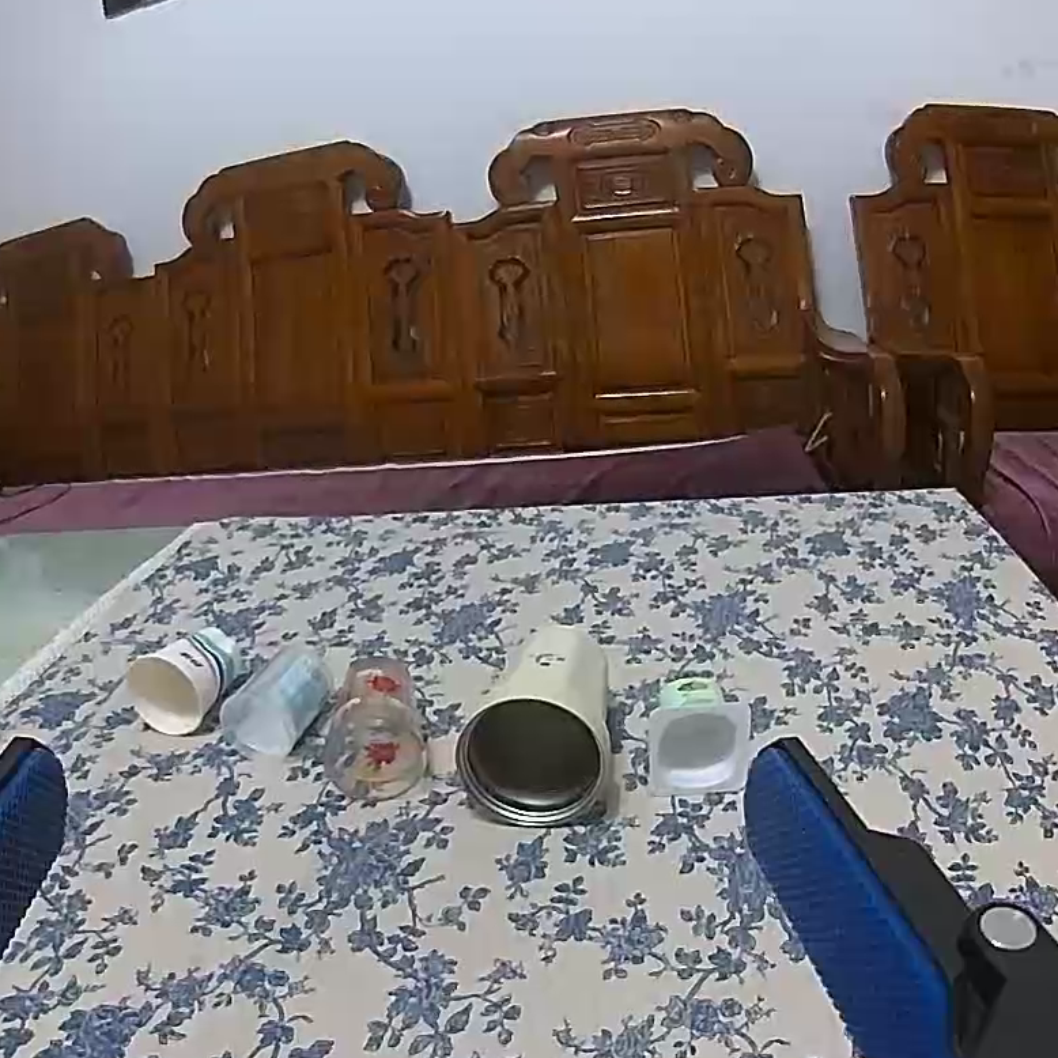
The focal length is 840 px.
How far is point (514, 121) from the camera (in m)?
1.54
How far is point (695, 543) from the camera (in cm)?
83.6
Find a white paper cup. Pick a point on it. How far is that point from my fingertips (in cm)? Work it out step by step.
Where the fingertips would meet: pixel (412, 746), depth ≈ 12.9 cm
White paper cup: pixel (178, 681), depth ≈ 62.4 cm
Ahead = object depth − fingertip depth = 62.4 − 12.9 = 49.5 cm
Right of the fingertips ≈ -17.6 cm
Down from the fingertips ≈ 9.2 cm
Straight-line distance = √(ahead² + right² + down²) = √(49.5² + (-17.6)² + 9.2²) = 53.3 cm
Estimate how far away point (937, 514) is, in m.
0.79
